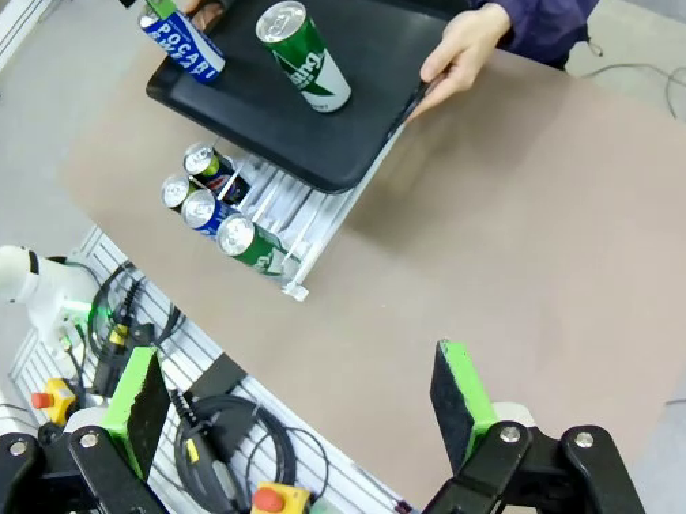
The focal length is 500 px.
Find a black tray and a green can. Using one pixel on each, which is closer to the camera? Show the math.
Black tray: at (380, 23), depth ≈ 59.3 cm
Green can: at (286, 27), depth ≈ 47.0 cm
Depths: 47.0 < 59.3
Closer: green can
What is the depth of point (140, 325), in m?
0.941
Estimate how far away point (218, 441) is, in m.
0.773
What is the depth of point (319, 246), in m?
0.677
